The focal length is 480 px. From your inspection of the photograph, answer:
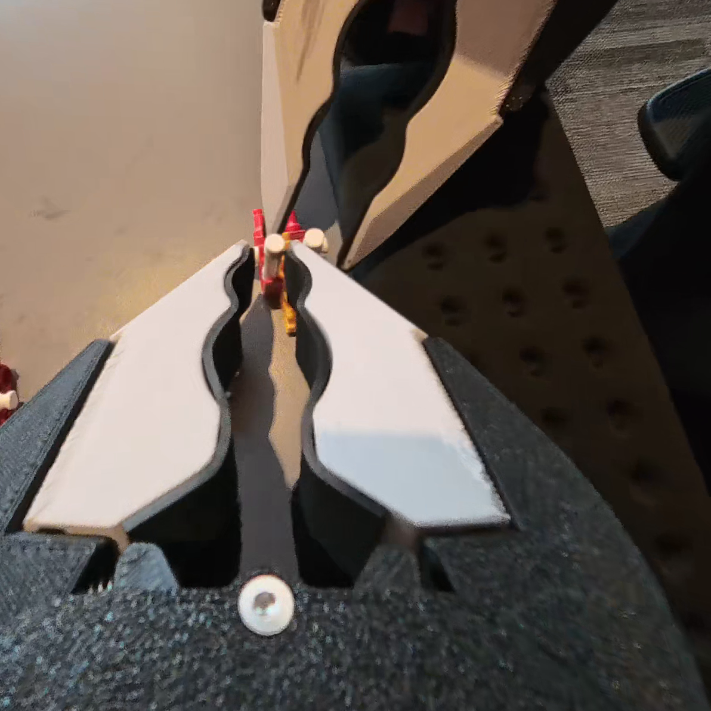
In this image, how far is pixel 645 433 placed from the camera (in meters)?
0.183

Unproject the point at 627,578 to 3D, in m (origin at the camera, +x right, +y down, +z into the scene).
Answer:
(0.031, 0.025, 0.067)

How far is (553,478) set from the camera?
0.077 m

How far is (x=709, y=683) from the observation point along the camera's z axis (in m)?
0.172

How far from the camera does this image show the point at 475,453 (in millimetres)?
79

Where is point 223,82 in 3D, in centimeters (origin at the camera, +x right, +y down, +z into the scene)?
(-5.9, -12.3, 19.4)

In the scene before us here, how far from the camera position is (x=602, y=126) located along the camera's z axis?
114.4 centimetres

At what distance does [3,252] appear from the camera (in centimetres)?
16.3

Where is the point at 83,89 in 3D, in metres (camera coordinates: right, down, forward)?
(-0.119, -0.116, 0.180)

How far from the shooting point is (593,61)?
3.845 feet

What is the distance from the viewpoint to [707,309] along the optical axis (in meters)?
0.232

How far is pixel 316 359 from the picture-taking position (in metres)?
0.103
